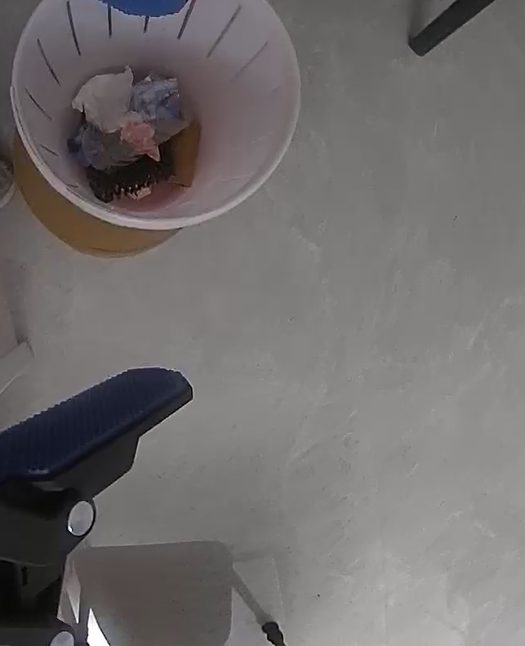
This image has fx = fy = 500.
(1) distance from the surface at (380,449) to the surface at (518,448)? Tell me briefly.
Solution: Close to 0.455 m.
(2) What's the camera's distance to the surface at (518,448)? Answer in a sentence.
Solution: It's about 1.236 m away.
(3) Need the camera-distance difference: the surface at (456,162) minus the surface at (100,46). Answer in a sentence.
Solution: The surface at (456,162) is farther by 0.626 m.
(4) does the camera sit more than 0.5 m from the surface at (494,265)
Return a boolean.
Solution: true
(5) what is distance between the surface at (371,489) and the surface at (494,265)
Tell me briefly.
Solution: Around 0.618 m.
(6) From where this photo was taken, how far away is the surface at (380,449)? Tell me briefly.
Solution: 1.088 m, roughly.
